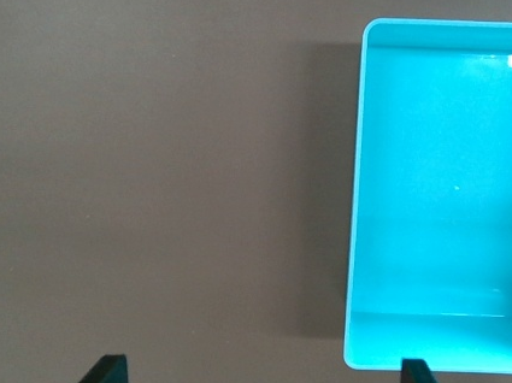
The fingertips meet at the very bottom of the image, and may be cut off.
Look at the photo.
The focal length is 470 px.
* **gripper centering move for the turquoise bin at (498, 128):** 22.3 cm right; 9.6 cm up
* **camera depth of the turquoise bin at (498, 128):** 48.8 cm
